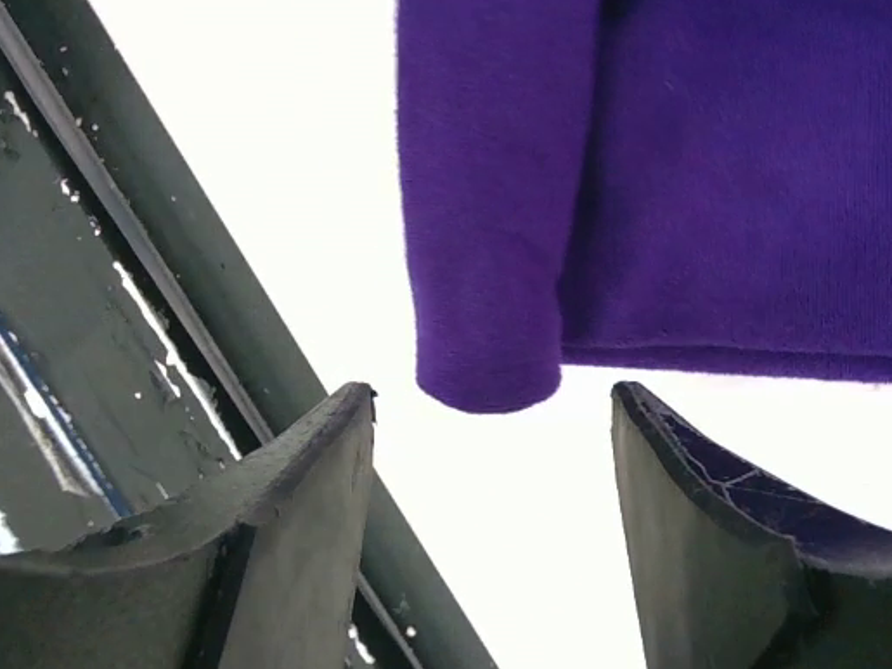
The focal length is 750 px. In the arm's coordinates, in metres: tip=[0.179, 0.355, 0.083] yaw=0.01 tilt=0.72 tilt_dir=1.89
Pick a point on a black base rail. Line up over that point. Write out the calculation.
Black base rail: at (11, 240)
Going straight down, the gripper lands at: (535, 344)
Gap right in the image ≈ -0.201 m
Gap up in the image ≈ 0.017 m
Image right, in the arm's axes = (cos(yaw), sin(yaw)) = (cos(0.01), sin(0.01)) = (1.000, 0.010)
Image up, in the arm's axes = (-sin(yaw), cos(yaw)) = (-0.010, 1.000)
Move = gap right * image right + gap up * image up = -0.201 * (1.000, 0.010) + 0.017 * (-0.010, 1.000) = (-0.201, 0.015) m
New position = tip + move = (0.179, 0.355) + (-0.201, 0.015) = (-0.022, 0.370) m
Distance to move = sqrt((-0.201)^2 + 0.015^2) = 0.202 m
Lined up to begin with (within 0.02 m)? 0.202 >= 0.02, so no
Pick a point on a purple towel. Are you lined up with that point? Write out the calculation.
Purple towel: at (840, 136)
Going straight down, the gripper lands at: (535, 344)
Gap right in the image ≈ 0.073 m
Gap up in the image ≈ 0.051 m
Image right, in the arm's axes = (cos(yaw), sin(yaw)) = (cos(0.01), sin(0.01)) = (1.000, 0.010)
Image up, in the arm's axes = (-sin(yaw), cos(yaw)) = (-0.010, 1.000)
Move = gap right * image right + gap up * image up = 0.073 * (1.000, 0.010) + 0.051 * (-0.010, 1.000) = (0.072, 0.052) m
New position = tip + move = (0.179, 0.355) + (0.072, 0.052) = (0.251, 0.407) m
Distance to move = sqrt(0.072^2 + 0.052^2) = 0.089 m
Lined up (within 0.02 m)? 0.089 >= 0.02, so no
